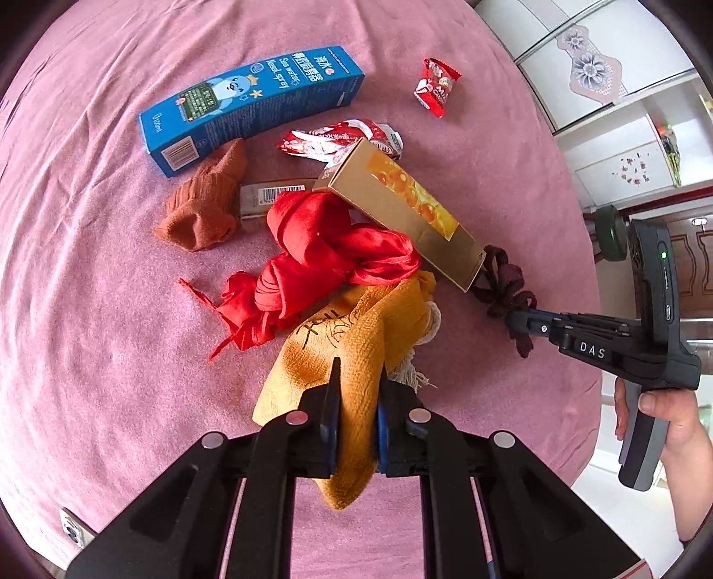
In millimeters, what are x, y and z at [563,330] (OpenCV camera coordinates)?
(147, 24, 155)

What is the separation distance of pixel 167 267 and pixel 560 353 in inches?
16.56

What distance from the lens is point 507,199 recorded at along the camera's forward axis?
0.842 feet

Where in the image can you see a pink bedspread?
(89, 250)

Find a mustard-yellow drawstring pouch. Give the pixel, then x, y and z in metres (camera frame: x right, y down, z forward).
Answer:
(352,339), at (-0.002, 0.016, 0.103)

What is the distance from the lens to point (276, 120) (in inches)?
7.09

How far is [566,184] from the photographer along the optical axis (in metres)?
0.320

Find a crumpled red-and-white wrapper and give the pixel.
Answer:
(343, 140)

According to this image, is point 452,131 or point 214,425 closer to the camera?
point 214,425

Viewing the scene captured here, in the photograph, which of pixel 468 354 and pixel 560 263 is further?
pixel 560 263

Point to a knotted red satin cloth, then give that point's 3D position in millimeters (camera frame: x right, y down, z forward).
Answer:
(321, 254), at (-19, -22, 140)

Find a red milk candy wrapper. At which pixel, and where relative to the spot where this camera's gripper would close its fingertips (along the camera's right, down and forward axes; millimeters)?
(435, 87), offset (79, -247, 78)

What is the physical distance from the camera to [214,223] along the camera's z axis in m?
0.140

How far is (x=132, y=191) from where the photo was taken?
0.502 feet

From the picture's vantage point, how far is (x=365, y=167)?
0.444 ft

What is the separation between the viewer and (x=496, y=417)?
23.3cm

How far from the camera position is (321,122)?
0.661 ft

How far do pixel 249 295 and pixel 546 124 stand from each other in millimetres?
537

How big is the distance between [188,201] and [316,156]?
9.3cm

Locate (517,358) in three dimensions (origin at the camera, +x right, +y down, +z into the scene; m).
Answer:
(0.166, 0.063, 0.245)

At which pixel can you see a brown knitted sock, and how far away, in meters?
(205, 205), 0.131 meters

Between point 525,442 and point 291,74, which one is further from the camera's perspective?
point 525,442

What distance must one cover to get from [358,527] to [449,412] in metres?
0.142
